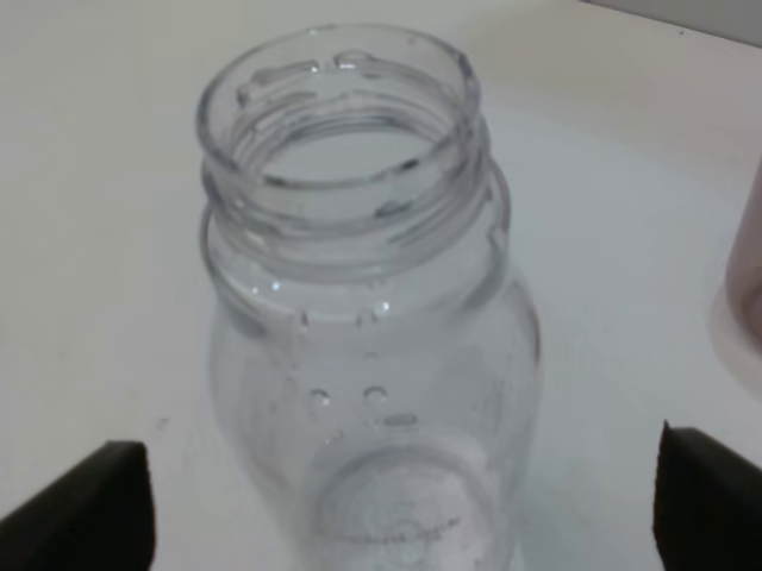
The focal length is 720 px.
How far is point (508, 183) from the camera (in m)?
0.334
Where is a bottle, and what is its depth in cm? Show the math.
Pixel: (368, 321)
Edges: (216, 313), (525, 289)
Span in pixels = sqrt((525 - 216)**2 + (313 - 289)**2) = 310 px
Physical span ~ 12.5 cm
Depth = focal length * physical span / span in pixels = 720 * 12.5 / 310 = 29.0 cm
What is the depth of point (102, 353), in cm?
28.1
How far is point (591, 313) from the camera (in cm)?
28.1
